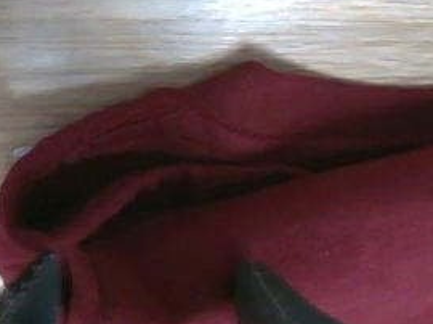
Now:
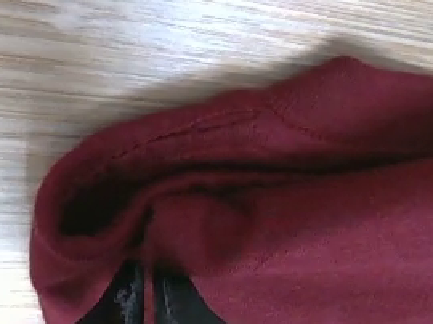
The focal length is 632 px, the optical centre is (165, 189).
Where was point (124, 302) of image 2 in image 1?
on the gripper
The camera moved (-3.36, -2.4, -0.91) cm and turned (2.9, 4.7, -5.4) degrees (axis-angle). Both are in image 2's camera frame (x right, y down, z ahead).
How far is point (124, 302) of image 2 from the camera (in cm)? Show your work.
Match in image 1: it moves with the camera, so can't triangulate
Depth: about 11.1 cm
